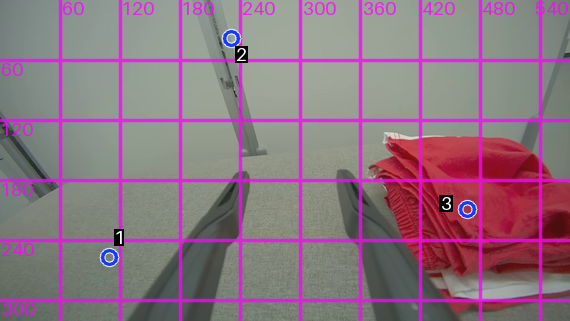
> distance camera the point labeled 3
169 millimeters.
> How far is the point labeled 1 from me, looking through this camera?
284 millimeters.
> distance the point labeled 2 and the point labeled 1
629 millimeters.
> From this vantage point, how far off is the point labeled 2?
661 millimeters.
